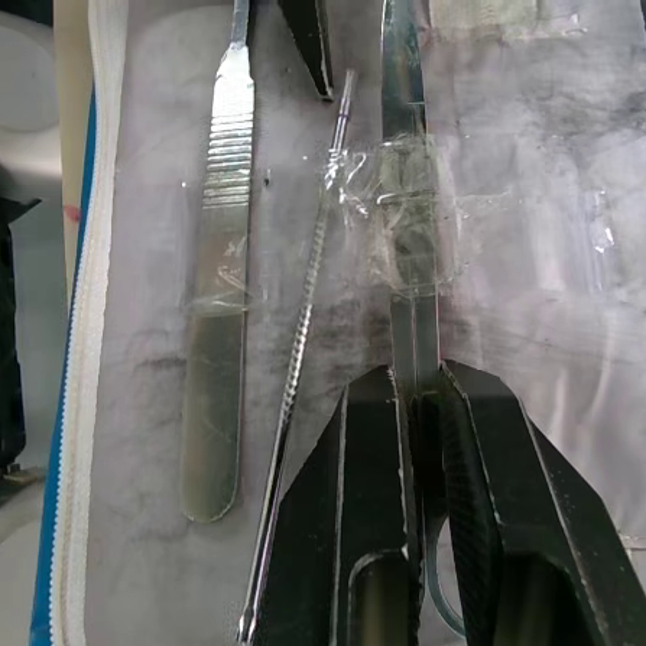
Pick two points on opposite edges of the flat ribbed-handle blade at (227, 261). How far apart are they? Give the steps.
True size ≈ 1.1 cm
Edge pixels: (197, 260), (246, 262)
Size in pixels = √((246 - 197)² + (262 - 260)²) = 49 px
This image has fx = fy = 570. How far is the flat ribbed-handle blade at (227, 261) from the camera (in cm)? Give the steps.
Depth = focal length × true size / size in pixels = 570 × 1.1 / 49 = 12.8 cm
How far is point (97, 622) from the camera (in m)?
0.12
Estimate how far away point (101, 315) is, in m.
0.13
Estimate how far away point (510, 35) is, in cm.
12.6
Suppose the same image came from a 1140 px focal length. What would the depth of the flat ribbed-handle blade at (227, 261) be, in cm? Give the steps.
Depth = focal length × true size / size in pixels = 1140 × 1.1 / 49 = 25.6 cm
